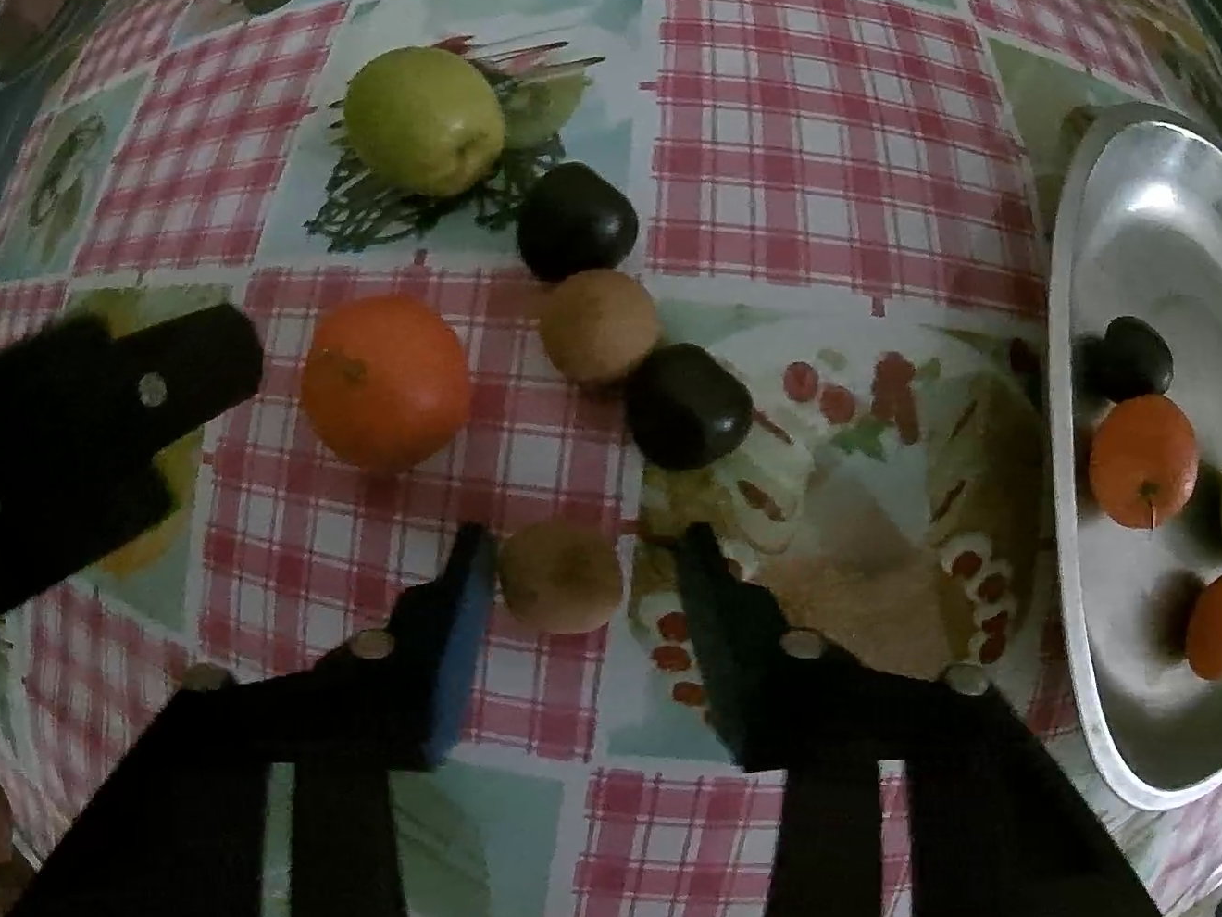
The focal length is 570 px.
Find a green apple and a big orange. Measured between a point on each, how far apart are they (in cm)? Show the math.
Green apple: at (425, 121), depth ≈ 12.1 cm
Big orange: at (384, 385), depth ≈ 11.0 cm
Difference across the image ≈ 6.3 cm
Depth difference = 12.1 - 11.0 = 1.1 cm
Straight-line distance = √(difference across the image² + depth difference²) = √(6.3² + 1.1²) = 6.4 cm
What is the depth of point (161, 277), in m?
0.16
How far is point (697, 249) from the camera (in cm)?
13.8
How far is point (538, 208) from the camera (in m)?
0.12
